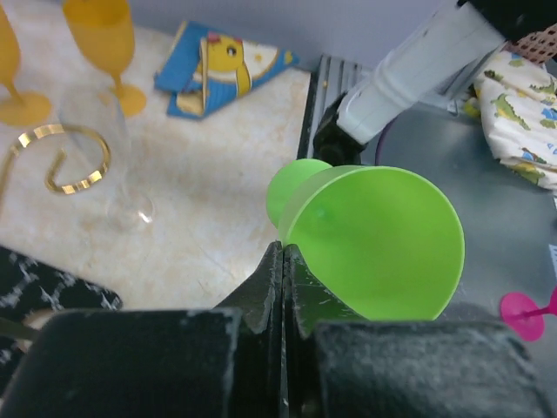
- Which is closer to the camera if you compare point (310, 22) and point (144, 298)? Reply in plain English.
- Point (144, 298), I think.
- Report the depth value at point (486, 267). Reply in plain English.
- About 22.5 inches from the camera.
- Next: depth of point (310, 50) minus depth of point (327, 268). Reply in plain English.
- Estimated 20.9 inches.
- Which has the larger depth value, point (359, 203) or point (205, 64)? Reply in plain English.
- The farther one is point (205, 64).
